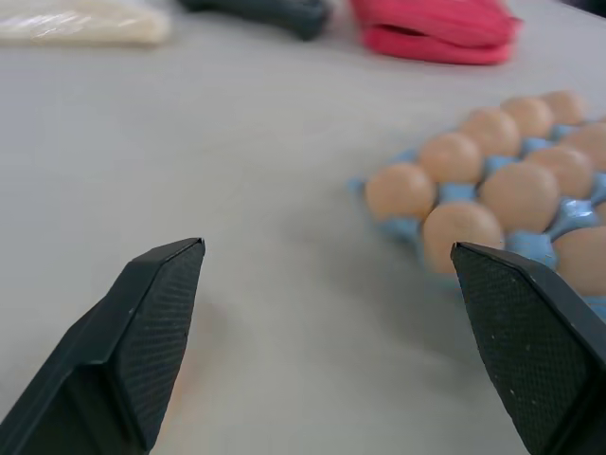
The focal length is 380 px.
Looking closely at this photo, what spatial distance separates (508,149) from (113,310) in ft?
0.778

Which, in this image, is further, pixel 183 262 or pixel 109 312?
pixel 183 262

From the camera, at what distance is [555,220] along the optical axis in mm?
182

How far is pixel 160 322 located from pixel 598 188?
0.228m

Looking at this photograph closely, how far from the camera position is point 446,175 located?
0.677 ft

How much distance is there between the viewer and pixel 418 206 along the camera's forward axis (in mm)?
192

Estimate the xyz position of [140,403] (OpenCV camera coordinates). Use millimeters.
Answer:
(-28, 30, 64)

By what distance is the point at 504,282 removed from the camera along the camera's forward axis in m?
0.078

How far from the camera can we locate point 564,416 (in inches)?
2.38

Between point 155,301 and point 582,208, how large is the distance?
204 millimetres

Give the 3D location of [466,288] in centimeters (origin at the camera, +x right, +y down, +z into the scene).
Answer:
(4.2, 1.6, 9.6)

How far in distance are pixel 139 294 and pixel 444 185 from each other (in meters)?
0.179

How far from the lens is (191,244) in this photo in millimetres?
94

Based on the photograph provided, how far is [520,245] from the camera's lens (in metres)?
0.170

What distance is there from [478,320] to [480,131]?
178 mm

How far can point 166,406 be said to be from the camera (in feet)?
0.244

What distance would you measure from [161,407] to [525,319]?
72mm

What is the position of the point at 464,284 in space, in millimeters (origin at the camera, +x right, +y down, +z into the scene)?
(42, 15, 98)

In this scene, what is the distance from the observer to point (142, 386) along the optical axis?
0.210ft

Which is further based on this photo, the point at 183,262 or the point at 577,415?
the point at 183,262

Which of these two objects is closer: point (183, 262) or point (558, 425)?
point (558, 425)
